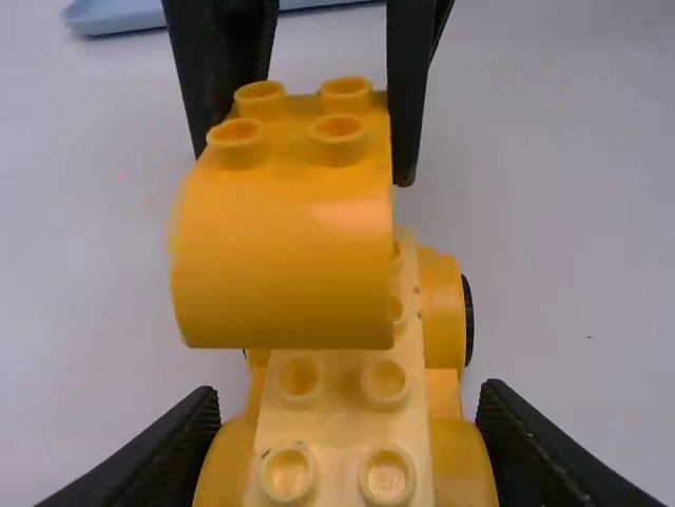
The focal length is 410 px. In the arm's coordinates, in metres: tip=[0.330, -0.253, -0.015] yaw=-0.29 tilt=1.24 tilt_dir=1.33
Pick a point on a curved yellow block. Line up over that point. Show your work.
Curved yellow block: at (282, 260)
Going straight down, the gripper lands at: (348, 407)
Offset right in the image: about -0.001 m
Offset up in the image: about -0.003 m
Image right, in the arm's axes = (cos(yaw), sin(yaw)) = (cos(-0.29), sin(-0.29)) = (0.958, -0.286)
Image up, in the arm's axes = (-sin(yaw), cos(yaw)) = (0.286, 0.958)
Move = offset right * image right + offset up * image up = -0.001 * (0.958, -0.286) + (-0.003) * (0.286, 0.958) = (-0.002, -0.003) m
Goal = tip + move = (0.330, -0.253) + (-0.002, -0.003) = (0.328, -0.256) m
Distance to move = sqrt((-0.002)^2 + (-0.003)^2) = 0.004 m
Lined up before the move (within 0.02 m)? 0.004 < 0.02, so yes
